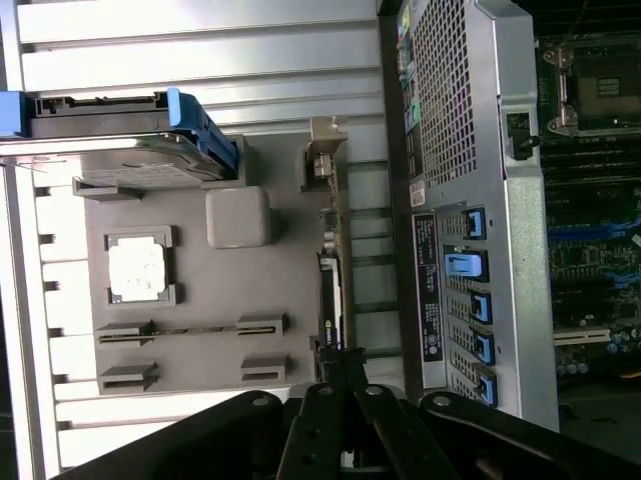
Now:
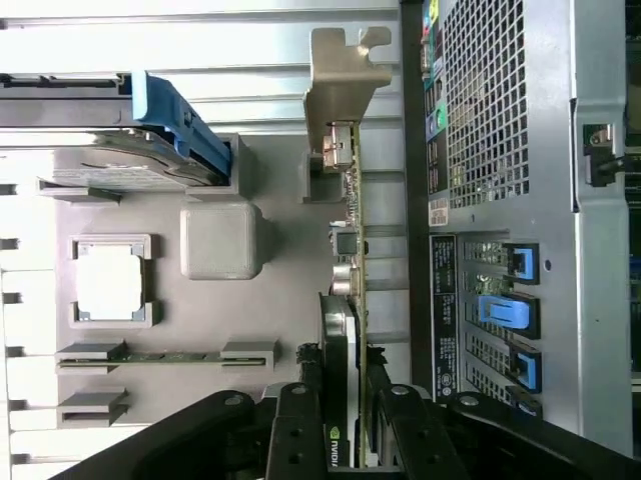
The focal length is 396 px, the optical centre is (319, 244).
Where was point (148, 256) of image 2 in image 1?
[169, 244]
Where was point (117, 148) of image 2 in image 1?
[153, 149]
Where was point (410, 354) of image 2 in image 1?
[399, 320]
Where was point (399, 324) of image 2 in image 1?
[389, 294]
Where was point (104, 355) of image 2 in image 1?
[136, 331]
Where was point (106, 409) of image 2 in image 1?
[141, 377]
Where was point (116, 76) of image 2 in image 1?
[153, 94]
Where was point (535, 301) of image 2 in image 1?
[484, 253]
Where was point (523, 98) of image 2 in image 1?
[469, 95]
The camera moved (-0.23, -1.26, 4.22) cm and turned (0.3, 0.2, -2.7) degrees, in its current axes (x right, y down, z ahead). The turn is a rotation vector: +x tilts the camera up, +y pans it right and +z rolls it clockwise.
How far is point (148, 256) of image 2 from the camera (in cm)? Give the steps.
Match in image 1: (169, 244)
Lens distortion: small
Without the rotation = (169, 244) rotated by (-0.3, -0.2, 2.7) degrees = (168, 239)
Disparity in x = 168 - 148 = 20 px
Pixels from centre = 168 - 319 = -151 px
Depth = (focal length * move right - pixels from centre * move ahead) / disparity = (396 * (-0.23) - (-151) * 4.22) / 20 = (-91.08 - (-637.22)) / 20 = 546.14 / 20 = 27.3 cm
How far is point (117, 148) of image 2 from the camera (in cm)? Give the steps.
Match in image 1: (153, 149)
Lens distortion: small
Without the rotation = (153, 149) rotated by (-0.3, -0.2, 2.7) degrees = (156, 143)
Disparity in x = 156 - 117 = 39 px
Pixels from centre = 156 - 319 = -163 px
Depth = (focal length * move right - pixels from centre * move ahead) / disparity = (396 * (-0.23) - (-163) * 4.22) / 39 = (-91.08 - (-687.86)) / 39 = 596.78 / 39 = 15.3 cm
